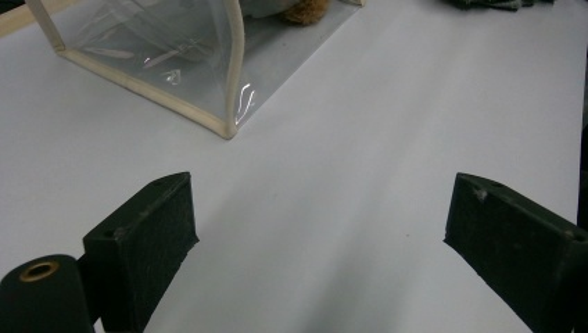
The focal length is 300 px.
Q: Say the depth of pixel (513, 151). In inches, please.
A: 9.2
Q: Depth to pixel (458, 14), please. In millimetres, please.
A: 347
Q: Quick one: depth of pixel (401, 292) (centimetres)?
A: 17.2
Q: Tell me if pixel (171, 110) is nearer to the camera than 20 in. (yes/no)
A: yes
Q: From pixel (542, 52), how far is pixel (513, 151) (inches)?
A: 6.2
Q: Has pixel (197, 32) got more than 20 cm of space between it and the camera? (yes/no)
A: yes
